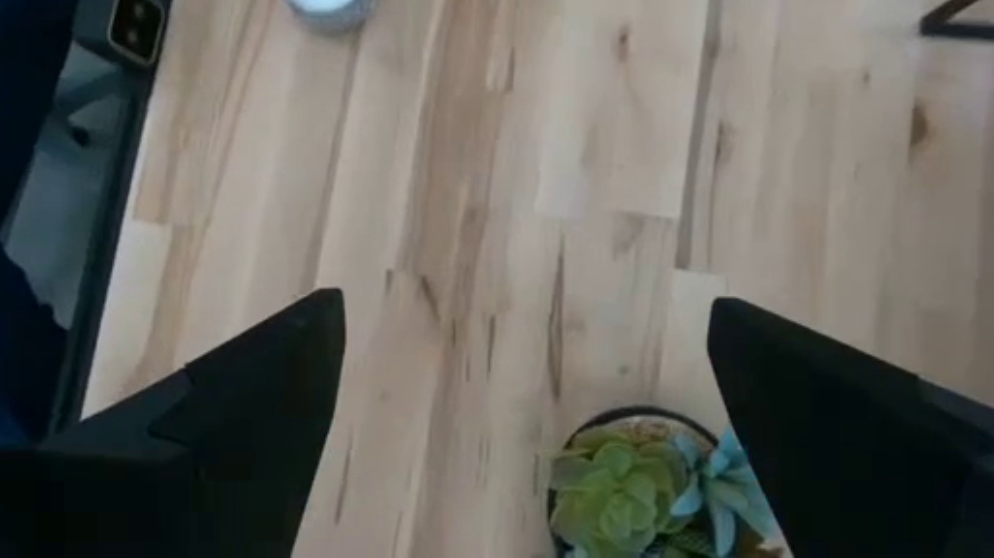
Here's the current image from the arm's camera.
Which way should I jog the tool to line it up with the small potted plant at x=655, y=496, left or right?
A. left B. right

B. right

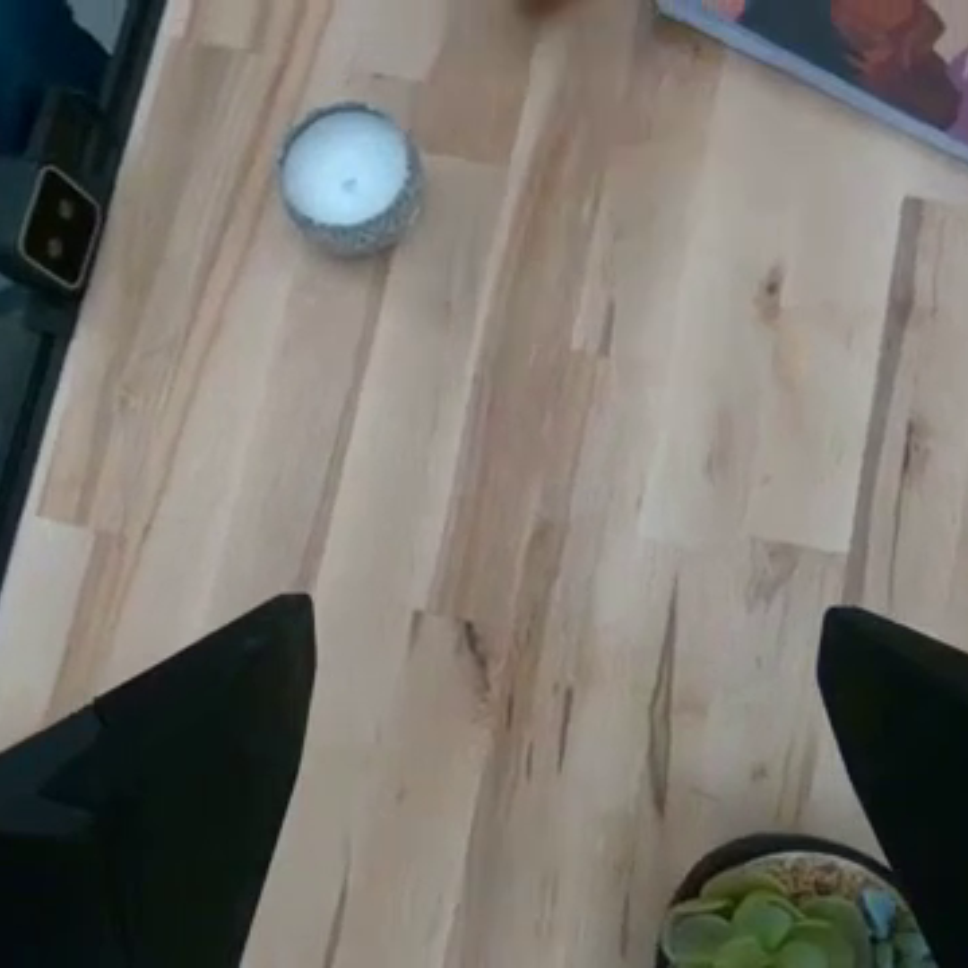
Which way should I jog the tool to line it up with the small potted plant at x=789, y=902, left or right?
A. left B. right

B. right

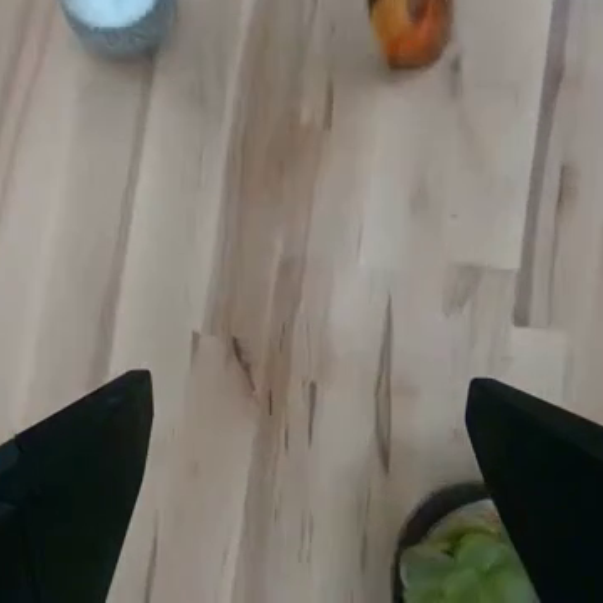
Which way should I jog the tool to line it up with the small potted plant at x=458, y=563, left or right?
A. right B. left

A. right

